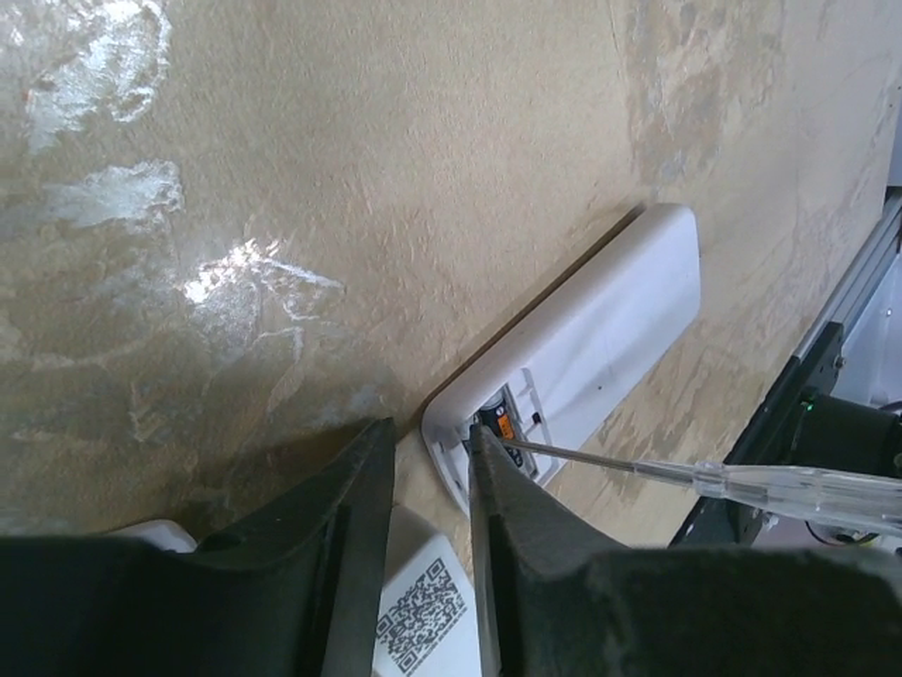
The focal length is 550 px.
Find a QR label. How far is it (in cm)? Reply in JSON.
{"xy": [412, 628], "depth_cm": 14.9}
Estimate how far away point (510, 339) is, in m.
0.170
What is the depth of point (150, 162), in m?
0.098
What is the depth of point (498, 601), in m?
0.062
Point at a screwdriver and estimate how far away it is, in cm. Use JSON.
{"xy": [815, 494], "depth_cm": 12.4}
